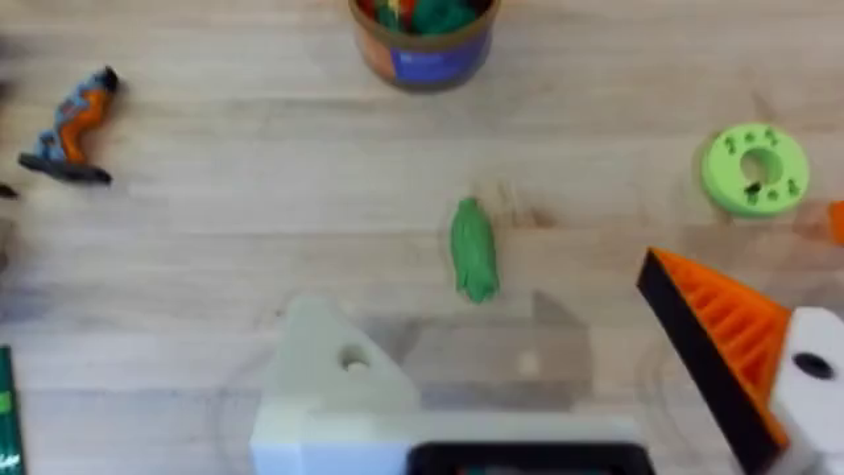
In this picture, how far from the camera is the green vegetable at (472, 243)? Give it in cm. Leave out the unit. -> 40.2
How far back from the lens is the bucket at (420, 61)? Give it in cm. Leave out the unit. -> 41.2
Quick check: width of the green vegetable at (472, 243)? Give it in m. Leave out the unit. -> 0.034
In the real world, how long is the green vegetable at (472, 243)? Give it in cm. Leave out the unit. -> 9.2
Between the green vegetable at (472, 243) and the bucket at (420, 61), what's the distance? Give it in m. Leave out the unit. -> 0.162
